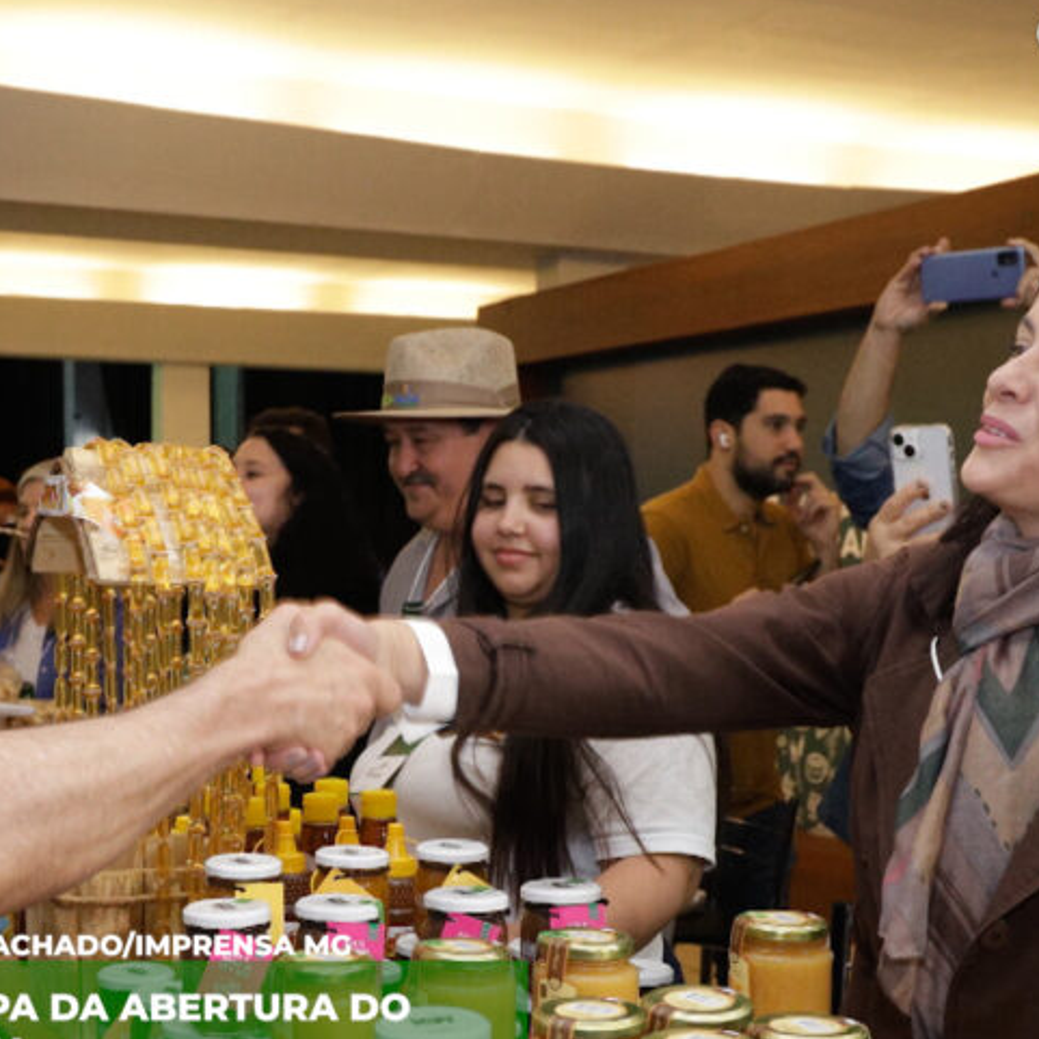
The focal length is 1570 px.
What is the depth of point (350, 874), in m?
1.765
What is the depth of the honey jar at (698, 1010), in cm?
118.5
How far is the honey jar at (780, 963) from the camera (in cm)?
138.3
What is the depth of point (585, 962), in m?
1.340
